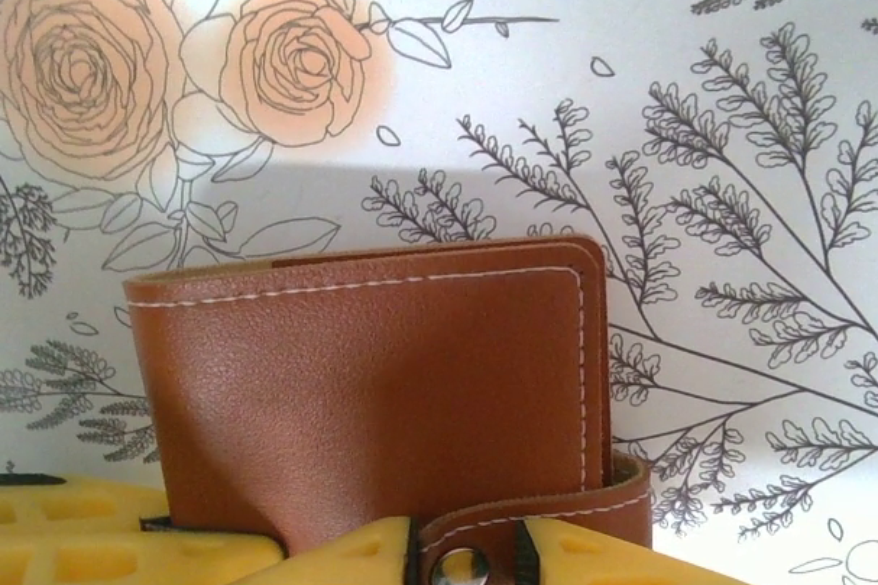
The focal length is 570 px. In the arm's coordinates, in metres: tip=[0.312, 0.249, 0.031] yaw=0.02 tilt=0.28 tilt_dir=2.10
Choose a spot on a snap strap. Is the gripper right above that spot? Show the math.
Snap strap: pixel (485, 539)
Spot straight below the gripper: (474, 543)
Error right in the picture ≈ 0.002 m
Error up in the picture ≈ 0.003 m
Picture right, in the arm's axes = (cos(yaw), sin(yaw)) = (cos(0.02), sin(0.02)) = (1.000, 0.020)
Picture up, in the arm's axes = (-sin(yaw), cos(yaw)) = (-0.020, 1.000)
Move = error right × picture right + error up × picture up = 0.002 × (1.000, 0.020) + 0.003 × (-0.020, 1.000) = (0.002, 0.003) m
Goal = tip + move = (0.312, 0.249) + (0.002, 0.003) = (0.314, 0.252) m
Distance to move = √(0.002² + 0.003²) = 0.004 m
Lined up (within 0.02 m)? 0.004 < 0.02, so yes
